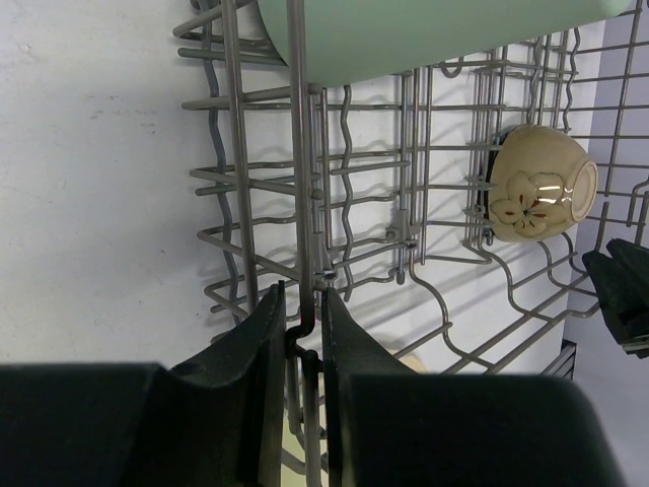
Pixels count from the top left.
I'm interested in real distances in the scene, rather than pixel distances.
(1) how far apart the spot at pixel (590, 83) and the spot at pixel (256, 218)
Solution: 0.471 metres
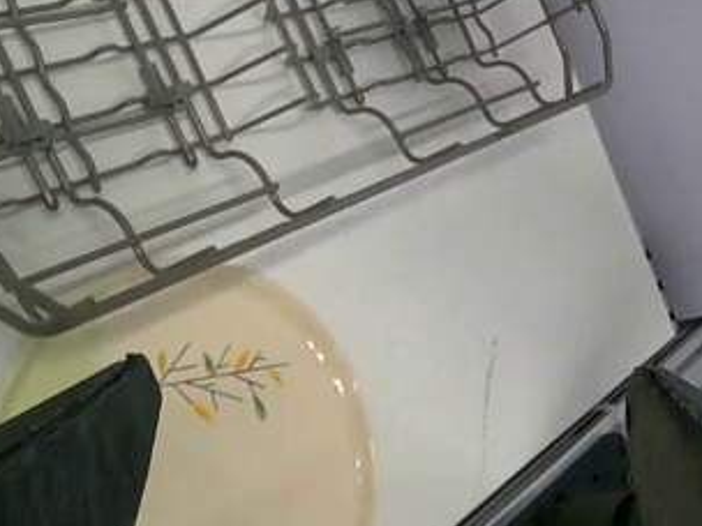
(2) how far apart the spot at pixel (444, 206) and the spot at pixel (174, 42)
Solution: 0.209 metres
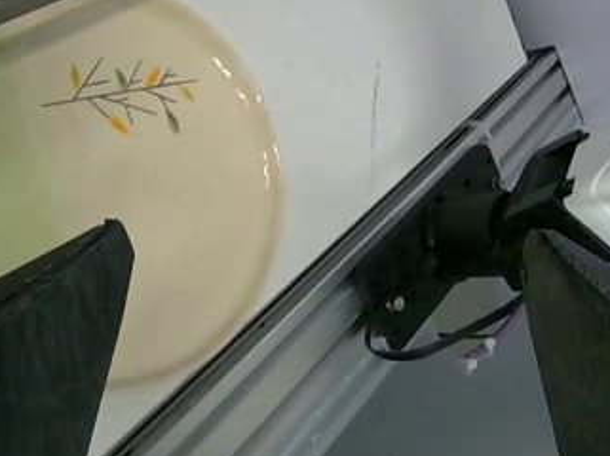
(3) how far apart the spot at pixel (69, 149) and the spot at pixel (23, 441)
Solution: 0.281 metres
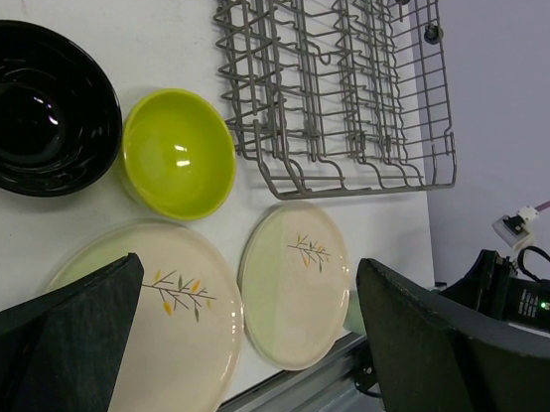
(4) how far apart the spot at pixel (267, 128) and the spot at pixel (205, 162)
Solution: 0.129 metres
